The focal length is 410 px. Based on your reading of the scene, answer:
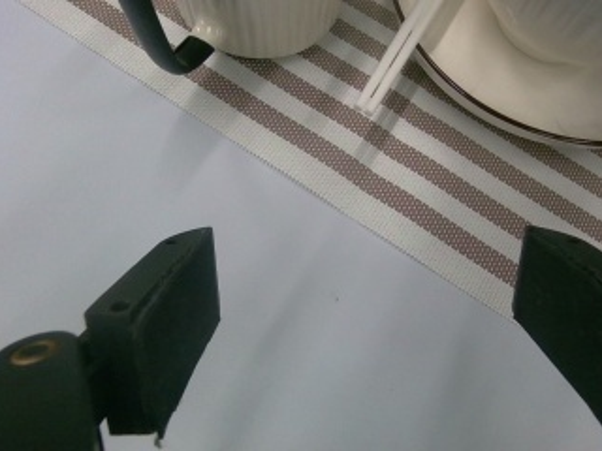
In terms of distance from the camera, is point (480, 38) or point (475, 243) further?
point (480, 38)

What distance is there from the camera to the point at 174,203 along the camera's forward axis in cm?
18.6

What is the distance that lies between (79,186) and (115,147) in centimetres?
2.4

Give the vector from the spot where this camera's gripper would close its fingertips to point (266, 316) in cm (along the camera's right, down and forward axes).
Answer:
(-3.1, 3.1, 6.1)

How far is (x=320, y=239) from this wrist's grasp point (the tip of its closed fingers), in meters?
0.072

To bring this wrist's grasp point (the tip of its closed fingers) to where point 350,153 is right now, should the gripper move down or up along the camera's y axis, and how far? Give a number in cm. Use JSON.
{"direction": "up", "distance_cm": 4.3}

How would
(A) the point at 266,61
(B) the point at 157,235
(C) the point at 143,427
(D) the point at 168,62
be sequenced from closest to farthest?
(C) the point at 143,427 < (D) the point at 168,62 < (B) the point at 157,235 < (A) the point at 266,61

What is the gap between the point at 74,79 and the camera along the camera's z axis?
20.2cm

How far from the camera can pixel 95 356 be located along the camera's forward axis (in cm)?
6.9

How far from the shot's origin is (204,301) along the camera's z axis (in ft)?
0.299

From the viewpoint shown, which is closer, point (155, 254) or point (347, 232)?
point (155, 254)

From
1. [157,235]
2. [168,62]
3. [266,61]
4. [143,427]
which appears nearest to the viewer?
[143,427]

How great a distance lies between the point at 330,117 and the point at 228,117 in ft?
0.162

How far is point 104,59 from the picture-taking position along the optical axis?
206mm

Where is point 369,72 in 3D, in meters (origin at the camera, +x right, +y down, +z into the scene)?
(0.036, -0.080, 0.211)

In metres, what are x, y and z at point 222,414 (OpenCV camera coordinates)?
(-0.030, 0.074, 0.162)

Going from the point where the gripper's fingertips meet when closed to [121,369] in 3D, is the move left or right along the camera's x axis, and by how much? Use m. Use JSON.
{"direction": "left", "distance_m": 0.046}

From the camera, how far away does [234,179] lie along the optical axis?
191 mm

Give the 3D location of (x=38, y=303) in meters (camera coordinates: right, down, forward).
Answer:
(-0.106, 0.032, 0.171)

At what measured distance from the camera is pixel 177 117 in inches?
7.84

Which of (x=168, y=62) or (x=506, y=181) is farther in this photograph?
(x=506, y=181)

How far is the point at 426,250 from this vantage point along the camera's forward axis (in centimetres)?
18.4

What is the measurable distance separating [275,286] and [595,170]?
0.175m

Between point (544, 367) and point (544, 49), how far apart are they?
145 mm

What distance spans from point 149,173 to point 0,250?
6.7cm

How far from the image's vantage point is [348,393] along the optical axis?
166 mm

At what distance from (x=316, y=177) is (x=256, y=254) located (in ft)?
0.150
